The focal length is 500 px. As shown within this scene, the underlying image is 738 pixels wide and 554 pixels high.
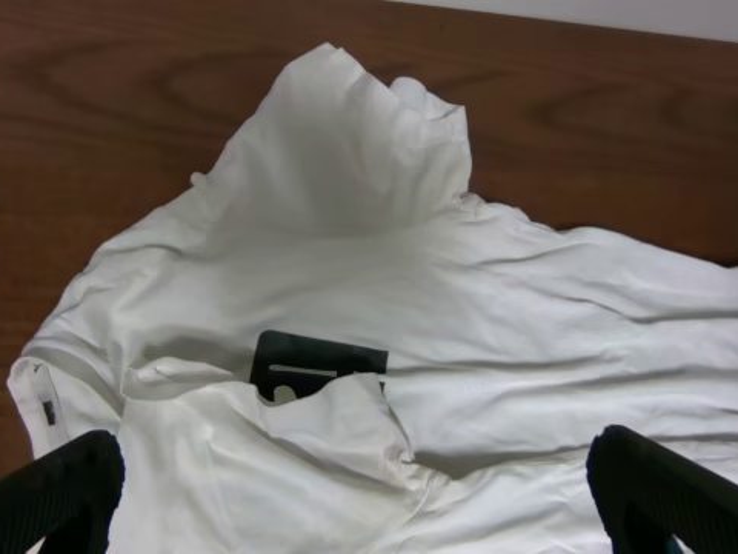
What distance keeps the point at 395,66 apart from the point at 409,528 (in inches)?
13.52

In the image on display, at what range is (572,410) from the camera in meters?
0.350

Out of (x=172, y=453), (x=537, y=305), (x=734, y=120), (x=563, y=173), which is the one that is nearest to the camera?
(x=172, y=453)

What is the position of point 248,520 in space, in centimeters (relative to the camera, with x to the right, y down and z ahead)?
(-7.0, 14.1, 28.6)

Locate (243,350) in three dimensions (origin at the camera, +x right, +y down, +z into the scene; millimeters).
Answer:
(-79, 46, 313)

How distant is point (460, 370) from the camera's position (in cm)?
34.0

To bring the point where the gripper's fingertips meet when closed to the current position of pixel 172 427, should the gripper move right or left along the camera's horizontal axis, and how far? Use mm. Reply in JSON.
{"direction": "left", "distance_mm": 109}

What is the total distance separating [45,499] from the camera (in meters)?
0.071

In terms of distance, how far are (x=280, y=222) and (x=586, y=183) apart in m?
0.256

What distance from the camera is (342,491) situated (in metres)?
0.296

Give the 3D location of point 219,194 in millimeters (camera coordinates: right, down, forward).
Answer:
(-100, -55, 329)

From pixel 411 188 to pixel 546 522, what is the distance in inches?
9.51

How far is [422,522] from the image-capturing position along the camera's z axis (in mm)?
300

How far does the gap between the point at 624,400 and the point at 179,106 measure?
0.385 metres

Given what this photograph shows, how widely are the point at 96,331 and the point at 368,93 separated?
24.4cm

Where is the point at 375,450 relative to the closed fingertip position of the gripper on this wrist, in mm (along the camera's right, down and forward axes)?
(7, 72, 210)

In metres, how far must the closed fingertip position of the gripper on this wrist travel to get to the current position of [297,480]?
0.220

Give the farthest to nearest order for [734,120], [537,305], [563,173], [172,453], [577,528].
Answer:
[734,120]
[563,173]
[537,305]
[577,528]
[172,453]

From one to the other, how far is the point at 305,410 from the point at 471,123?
26.4 centimetres

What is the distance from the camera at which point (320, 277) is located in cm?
33.7

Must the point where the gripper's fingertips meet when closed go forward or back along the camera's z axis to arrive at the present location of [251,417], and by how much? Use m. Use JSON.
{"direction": "forward", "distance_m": 0.194}

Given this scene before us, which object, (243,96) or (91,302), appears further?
(243,96)

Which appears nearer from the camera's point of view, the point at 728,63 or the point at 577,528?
the point at 577,528

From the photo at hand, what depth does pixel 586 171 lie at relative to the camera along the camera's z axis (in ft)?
1.383

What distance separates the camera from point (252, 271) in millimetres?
325

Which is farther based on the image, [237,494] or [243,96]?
[243,96]

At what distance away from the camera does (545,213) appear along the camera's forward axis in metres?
0.400
